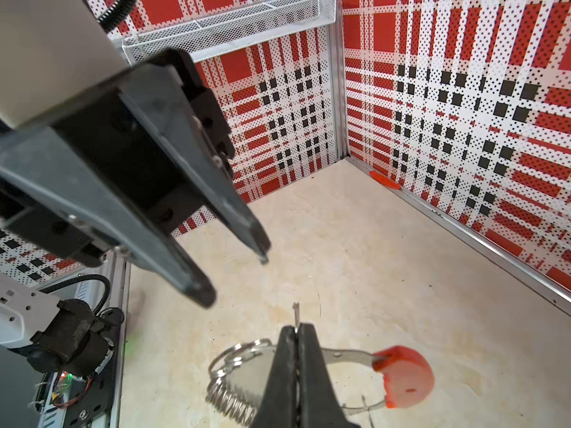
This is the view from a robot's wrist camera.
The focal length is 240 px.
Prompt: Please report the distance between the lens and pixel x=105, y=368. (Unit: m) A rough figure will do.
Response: Approx. 0.47 meters

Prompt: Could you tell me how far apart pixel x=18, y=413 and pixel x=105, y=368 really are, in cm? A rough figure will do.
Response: Approx. 15 centimeters

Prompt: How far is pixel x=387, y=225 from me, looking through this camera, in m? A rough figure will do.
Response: Approx. 0.57 meters

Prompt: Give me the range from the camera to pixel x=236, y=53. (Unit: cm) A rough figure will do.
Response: Approx. 59 centimeters

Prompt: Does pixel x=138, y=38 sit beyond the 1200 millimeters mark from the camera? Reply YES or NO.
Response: NO

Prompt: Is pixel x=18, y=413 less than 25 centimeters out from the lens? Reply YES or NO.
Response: NO

